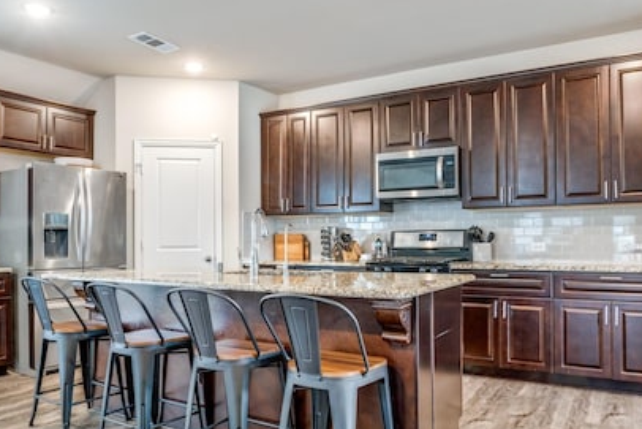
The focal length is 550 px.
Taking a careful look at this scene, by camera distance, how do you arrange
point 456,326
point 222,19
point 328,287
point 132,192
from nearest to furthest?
point 328,287 < point 456,326 < point 222,19 < point 132,192

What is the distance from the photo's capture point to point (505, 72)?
4.89 m

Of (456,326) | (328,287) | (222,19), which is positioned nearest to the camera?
(328,287)

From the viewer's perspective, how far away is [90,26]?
4091 millimetres

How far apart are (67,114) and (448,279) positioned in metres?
4.12

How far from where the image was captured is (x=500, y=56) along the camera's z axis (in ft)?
16.1

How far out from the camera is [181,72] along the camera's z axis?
521 cm

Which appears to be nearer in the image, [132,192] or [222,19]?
[222,19]

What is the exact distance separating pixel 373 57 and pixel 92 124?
2.82 meters

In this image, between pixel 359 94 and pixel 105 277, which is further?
pixel 359 94

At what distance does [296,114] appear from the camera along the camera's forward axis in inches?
221

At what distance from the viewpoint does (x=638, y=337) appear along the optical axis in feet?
12.5

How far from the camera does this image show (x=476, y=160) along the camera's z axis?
469 cm

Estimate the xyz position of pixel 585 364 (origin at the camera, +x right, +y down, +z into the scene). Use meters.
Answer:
(1.92, 1.10, 3.96)

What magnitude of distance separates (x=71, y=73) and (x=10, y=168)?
3.44ft

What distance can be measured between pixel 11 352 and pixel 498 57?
16.0 ft

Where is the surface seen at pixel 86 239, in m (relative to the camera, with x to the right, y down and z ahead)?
(-2.06, 0.23, 4.74)

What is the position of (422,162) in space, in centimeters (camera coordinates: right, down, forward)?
(89, -45, 486)

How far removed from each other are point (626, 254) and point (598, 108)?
118cm

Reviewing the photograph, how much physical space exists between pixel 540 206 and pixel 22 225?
421 centimetres

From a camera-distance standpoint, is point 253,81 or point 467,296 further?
point 253,81

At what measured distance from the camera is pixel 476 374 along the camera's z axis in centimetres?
447

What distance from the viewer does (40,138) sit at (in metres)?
4.98
